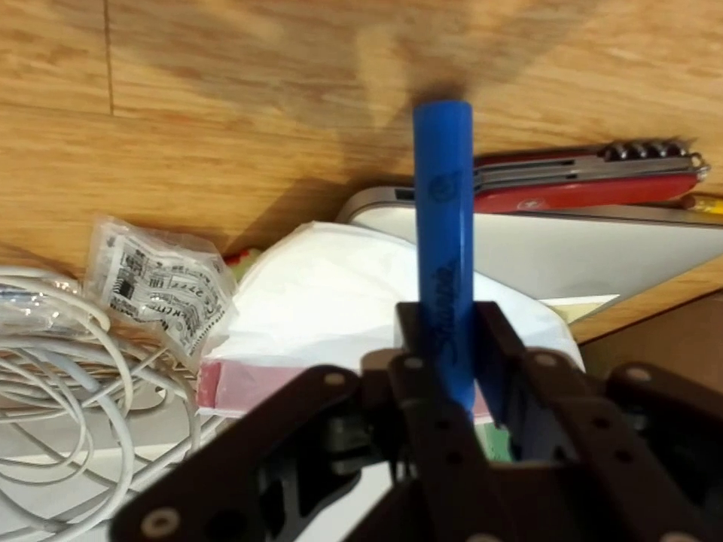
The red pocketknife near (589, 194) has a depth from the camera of 20.4 centimetres.
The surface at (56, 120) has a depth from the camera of 15.4 centimetres.
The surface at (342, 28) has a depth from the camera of 13.7 centimetres.
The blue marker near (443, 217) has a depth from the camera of 15.7 centimetres.
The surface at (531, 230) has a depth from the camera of 23.0 centimetres.
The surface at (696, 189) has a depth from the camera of 24.6 centimetres.
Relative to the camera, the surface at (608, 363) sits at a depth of 48.7 centimetres.
